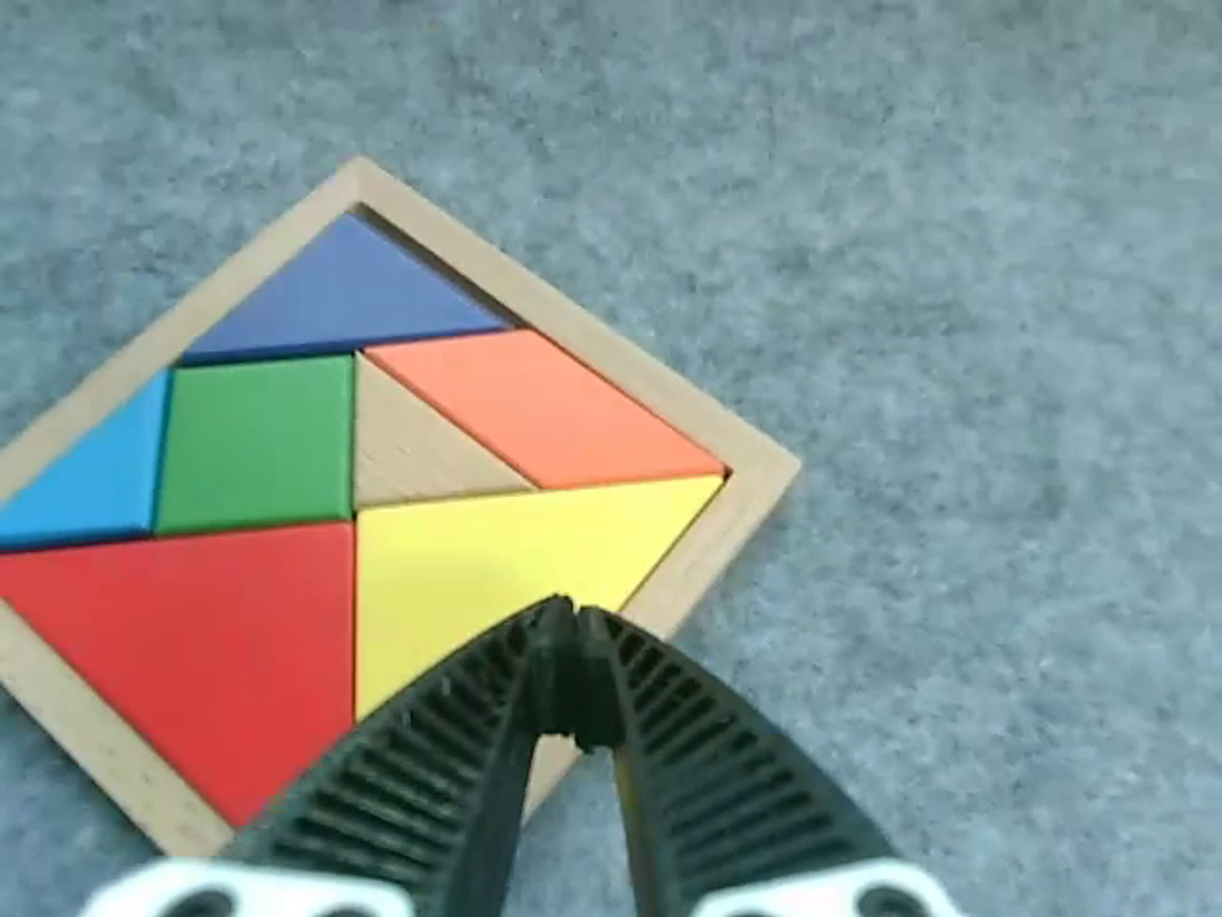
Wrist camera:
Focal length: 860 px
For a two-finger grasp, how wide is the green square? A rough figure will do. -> 3 cm
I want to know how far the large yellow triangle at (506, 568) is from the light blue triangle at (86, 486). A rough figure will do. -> 8 cm
